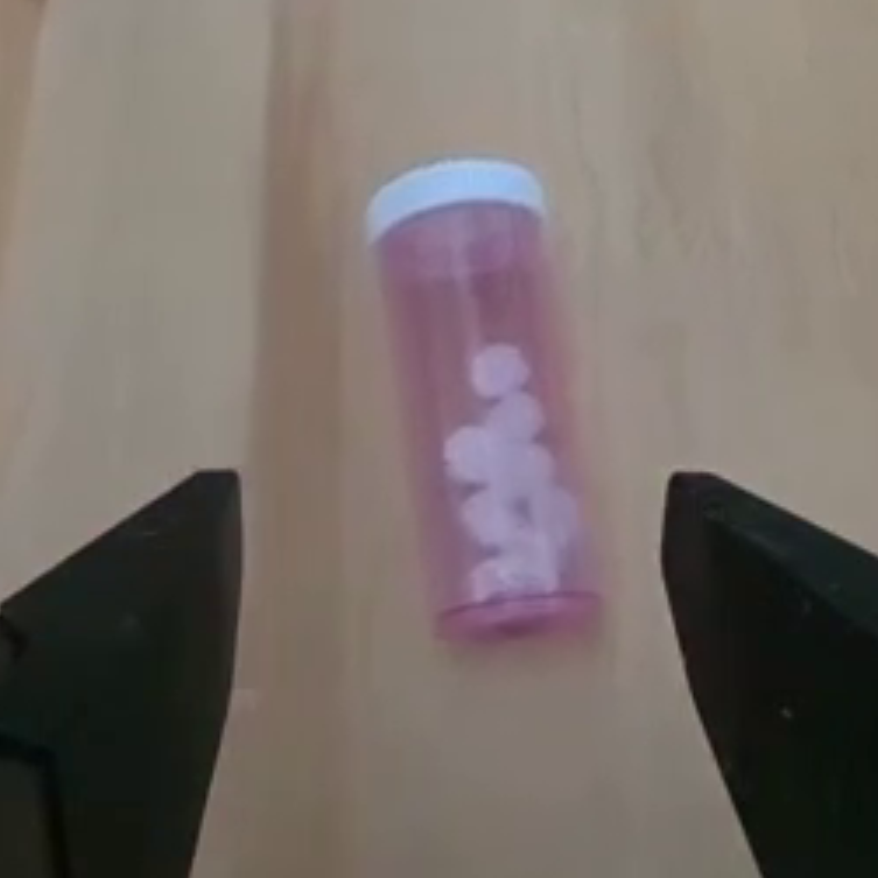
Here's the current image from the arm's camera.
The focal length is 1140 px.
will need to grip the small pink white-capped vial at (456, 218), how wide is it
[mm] ~24 millimeters
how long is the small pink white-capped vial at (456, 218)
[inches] ~2.6 inches
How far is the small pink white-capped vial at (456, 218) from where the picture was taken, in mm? ~161 millimeters
